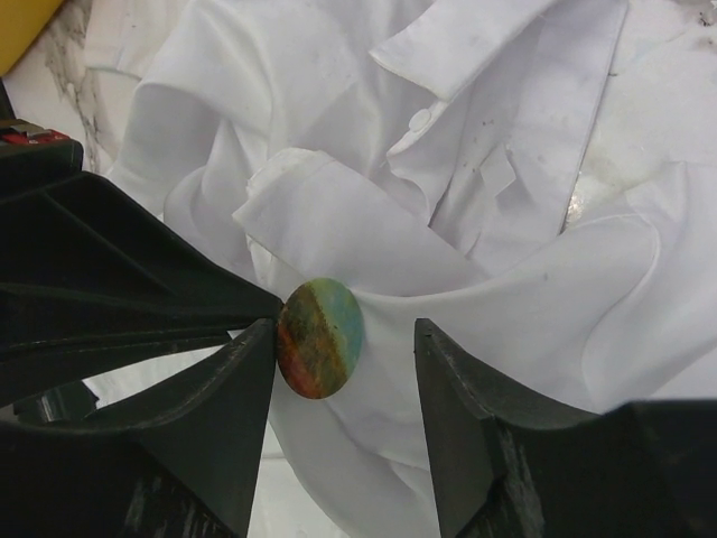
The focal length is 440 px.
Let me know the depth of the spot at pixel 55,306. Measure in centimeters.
10.6 centimeters.
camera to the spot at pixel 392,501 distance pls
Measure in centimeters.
17.4 centimeters.
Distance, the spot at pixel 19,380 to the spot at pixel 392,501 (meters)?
0.134 meters.
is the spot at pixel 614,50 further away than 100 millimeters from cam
Yes.
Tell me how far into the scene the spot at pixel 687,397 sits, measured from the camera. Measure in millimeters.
192 millimeters.
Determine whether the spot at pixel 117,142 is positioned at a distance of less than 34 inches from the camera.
Yes.
